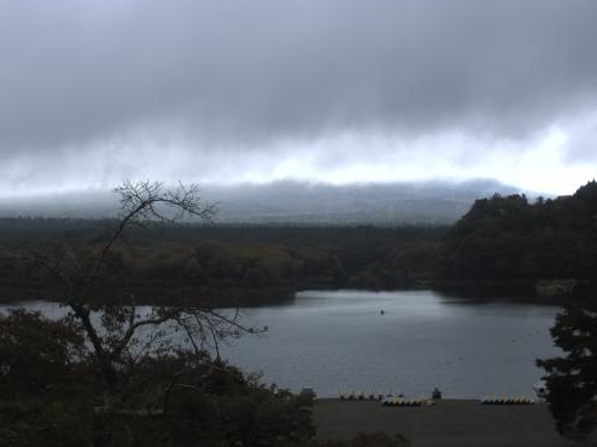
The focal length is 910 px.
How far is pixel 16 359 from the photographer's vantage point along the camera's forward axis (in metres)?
10.3

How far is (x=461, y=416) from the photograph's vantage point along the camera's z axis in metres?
21.5

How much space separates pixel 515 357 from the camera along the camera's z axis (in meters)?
34.7

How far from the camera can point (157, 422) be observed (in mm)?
6315

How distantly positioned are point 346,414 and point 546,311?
3209cm

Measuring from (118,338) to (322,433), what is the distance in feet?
41.9

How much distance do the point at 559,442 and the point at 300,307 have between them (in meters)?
41.2

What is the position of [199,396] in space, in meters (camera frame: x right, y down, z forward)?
(-0.77, 1.34, 7.10)

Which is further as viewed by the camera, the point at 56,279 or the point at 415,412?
the point at 415,412

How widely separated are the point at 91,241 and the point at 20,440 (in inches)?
60.6

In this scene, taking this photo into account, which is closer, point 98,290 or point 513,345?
point 98,290

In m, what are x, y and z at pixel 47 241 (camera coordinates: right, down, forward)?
(-2.11, 0.15, 7.65)

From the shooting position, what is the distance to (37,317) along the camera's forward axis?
1127cm

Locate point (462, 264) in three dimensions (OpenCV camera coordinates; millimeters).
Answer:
(13212, 3311, 73908)

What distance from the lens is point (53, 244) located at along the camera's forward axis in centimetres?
710

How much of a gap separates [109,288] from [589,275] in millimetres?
64464

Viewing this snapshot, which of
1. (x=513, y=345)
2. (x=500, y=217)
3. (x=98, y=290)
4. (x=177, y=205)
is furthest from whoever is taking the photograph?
(x=500, y=217)

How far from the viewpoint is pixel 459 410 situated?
73.6 feet

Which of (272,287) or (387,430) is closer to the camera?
(387,430)

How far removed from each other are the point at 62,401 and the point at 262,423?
2.93 metres

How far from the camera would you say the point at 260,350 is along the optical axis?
3681cm

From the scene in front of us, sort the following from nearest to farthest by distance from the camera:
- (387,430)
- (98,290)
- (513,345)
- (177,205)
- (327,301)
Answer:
(177,205)
(98,290)
(387,430)
(513,345)
(327,301)

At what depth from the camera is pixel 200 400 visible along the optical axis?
7.12m
